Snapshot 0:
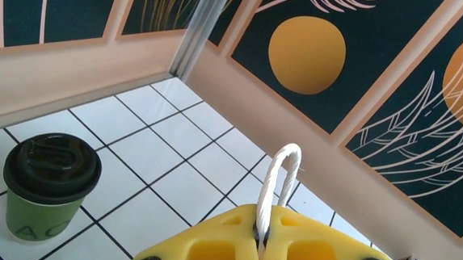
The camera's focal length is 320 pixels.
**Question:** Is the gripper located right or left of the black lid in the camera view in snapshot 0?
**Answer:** Right

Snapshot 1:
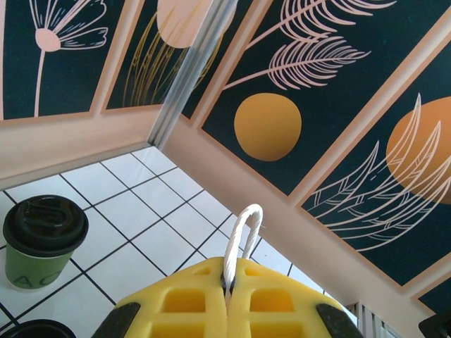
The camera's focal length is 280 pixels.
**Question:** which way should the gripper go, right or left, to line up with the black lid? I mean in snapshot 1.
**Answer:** Left

